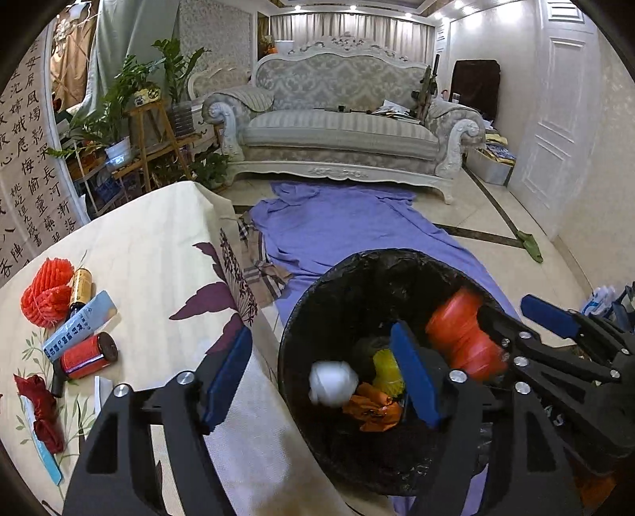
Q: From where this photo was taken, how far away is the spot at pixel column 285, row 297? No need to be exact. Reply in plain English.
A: Roughly 94 cm.
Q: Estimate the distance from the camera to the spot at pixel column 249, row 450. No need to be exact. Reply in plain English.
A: Around 10 cm.
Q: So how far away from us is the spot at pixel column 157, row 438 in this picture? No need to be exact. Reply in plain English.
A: Depth: 9 cm.
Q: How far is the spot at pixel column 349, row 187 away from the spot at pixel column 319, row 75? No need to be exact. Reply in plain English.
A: 105 cm or so.
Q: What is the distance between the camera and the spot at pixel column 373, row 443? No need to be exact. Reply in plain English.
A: That's 25 cm.
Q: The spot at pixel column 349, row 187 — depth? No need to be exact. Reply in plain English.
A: About 156 cm from the camera.
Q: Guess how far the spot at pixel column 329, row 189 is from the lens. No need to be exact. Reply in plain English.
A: Estimated at 153 cm.
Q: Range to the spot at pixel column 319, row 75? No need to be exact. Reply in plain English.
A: Roughly 154 cm from the viewpoint.
